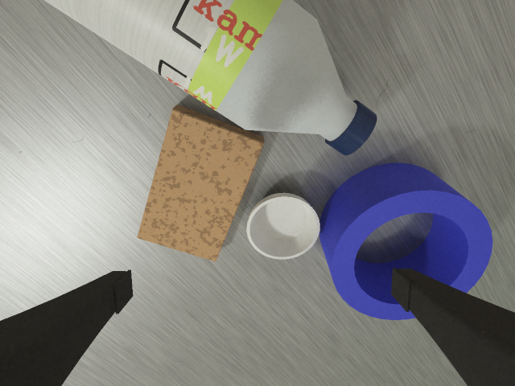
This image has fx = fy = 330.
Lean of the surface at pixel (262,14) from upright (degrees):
57 degrees
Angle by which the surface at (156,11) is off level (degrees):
7 degrees
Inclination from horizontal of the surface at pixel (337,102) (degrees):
40 degrees
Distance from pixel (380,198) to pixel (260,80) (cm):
10.8 centimetres
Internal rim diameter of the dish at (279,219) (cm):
4.9 centimetres
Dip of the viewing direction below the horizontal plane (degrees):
65 degrees
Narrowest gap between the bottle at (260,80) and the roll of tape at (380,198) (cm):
3.5 centimetres
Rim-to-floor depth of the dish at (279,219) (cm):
1.6 centimetres
